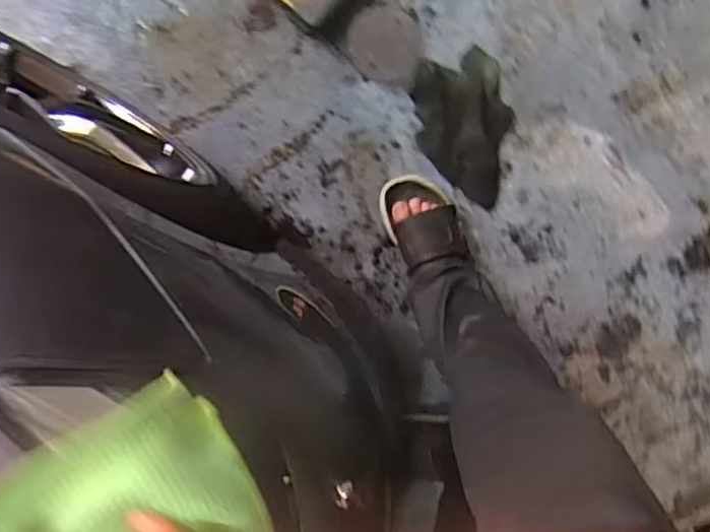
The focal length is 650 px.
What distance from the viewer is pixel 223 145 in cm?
107.9

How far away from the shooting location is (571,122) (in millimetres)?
1055

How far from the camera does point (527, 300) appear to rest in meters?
1.103

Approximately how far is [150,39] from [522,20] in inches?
23.76

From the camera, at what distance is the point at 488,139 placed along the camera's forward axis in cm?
105.0

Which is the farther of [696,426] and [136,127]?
[696,426]

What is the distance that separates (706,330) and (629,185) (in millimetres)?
288

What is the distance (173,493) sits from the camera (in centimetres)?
42.7

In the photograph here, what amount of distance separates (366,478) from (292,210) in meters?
0.540

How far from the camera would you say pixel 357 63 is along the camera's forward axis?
91.6 cm

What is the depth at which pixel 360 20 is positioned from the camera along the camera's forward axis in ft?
2.969

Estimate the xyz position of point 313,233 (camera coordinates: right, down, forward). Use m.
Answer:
(-0.070, -0.056, 1.102)

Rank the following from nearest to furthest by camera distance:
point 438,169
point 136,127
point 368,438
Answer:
point 368,438 → point 136,127 → point 438,169

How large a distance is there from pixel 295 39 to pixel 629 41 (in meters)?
0.544

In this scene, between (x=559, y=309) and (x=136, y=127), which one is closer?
(x=136, y=127)

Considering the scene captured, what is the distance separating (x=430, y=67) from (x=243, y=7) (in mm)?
317

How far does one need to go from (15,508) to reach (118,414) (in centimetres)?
7.4

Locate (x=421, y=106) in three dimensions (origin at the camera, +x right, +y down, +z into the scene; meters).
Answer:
(0.109, -0.264, 1.062)

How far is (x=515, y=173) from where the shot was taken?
3.544 ft

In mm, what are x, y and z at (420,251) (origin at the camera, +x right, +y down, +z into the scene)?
(106, -24, 1043)

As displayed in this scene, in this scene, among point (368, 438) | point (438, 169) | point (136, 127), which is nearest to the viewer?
point (368, 438)

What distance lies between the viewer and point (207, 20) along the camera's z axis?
1.053 meters

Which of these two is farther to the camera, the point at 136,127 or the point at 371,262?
the point at 371,262
